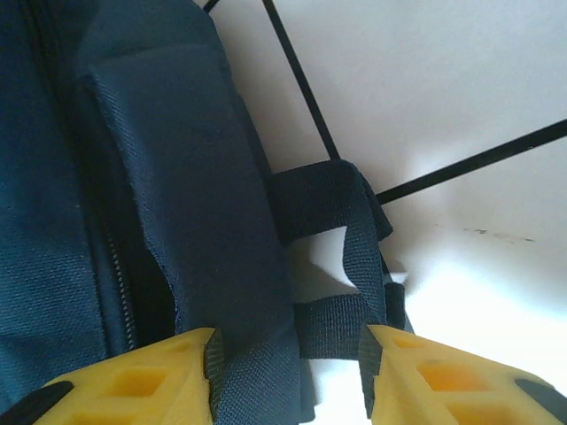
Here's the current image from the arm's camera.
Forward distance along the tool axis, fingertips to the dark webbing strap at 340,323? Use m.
Around 0.030 m to go.

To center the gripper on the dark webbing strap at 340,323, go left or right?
The answer is right.

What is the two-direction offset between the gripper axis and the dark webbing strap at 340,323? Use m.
It's 0.019 m to the right and 0.021 m down in the gripper's frame.

